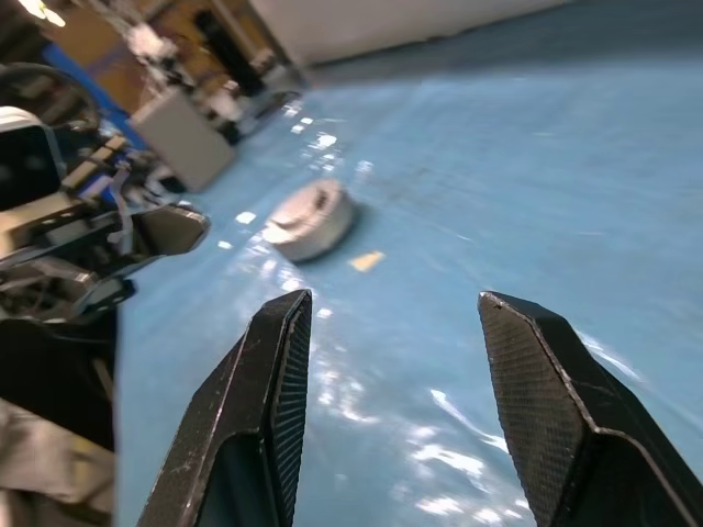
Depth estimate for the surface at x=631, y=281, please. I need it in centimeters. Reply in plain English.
The surface at x=631, y=281 lies at roughly 21.7 cm from the camera.
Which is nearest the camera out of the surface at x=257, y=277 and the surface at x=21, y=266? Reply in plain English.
Of the surface at x=257, y=277 and the surface at x=21, y=266, the one in front from the camera's view is the surface at x=21, y=266.
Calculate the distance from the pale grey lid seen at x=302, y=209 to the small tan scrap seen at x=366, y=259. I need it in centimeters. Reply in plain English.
The 3D distance between the pale grey lid seen at x=302, y=209 and the small tan scrap seen at x=366, y=259 comes to 9.0 cm.
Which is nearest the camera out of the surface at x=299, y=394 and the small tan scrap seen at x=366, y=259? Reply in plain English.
Measured from the camera, the closer of the surface at x=299, y=394 and the small tan scrap seen at x=366, y=259 is the surface at x=299, y=394.
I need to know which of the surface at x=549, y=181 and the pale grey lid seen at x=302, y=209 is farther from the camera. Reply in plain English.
Of the surface at x=549, y=181 and the pale grey lid seen at x=302, y=209, the camera is farther from the pale grey lid seen at x=302, y=209.
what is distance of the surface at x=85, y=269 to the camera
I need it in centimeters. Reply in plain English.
The surface at x=85, y=269 sits 22.6 cm from the camera.
